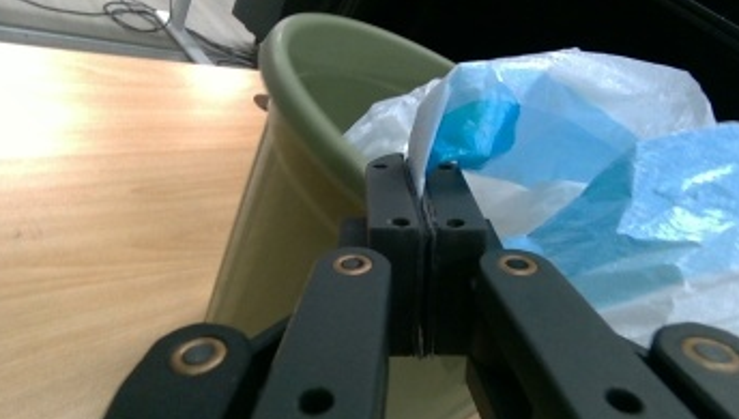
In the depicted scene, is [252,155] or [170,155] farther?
[252,155]

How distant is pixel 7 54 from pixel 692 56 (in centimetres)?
125.5

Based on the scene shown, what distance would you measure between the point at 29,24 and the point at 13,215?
5.510 ft

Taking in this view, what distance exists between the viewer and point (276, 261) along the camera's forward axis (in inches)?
7.46

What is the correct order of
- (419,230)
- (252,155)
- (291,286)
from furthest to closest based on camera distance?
(252,155) → (291,286) → (419,230)

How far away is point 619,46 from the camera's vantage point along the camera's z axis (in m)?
1.15

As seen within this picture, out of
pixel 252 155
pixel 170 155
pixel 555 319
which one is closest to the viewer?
pixel 555 319

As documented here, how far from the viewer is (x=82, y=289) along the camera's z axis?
0.939 ft

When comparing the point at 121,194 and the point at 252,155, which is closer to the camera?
the point at 121,194

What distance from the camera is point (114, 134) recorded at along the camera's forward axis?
406 millimetres

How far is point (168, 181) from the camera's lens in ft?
1.29

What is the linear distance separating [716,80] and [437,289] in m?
1.25

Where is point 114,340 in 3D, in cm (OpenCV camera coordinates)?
(-14.7, 7.6, 27.2)

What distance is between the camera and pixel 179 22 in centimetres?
199.4

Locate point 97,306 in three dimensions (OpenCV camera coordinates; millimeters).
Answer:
(-163, 58, 283)

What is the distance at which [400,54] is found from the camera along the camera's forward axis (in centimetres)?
29.2

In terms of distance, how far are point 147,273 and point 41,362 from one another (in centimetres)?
8.2

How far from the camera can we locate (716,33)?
1.00 meters

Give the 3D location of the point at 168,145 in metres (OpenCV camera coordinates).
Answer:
(-0.185, -0.059, 0.432)

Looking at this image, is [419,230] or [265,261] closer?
[419,230]

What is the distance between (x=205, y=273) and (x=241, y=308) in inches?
5.28

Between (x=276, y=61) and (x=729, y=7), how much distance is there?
1.26 m

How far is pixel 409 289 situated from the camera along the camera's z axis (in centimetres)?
8.6
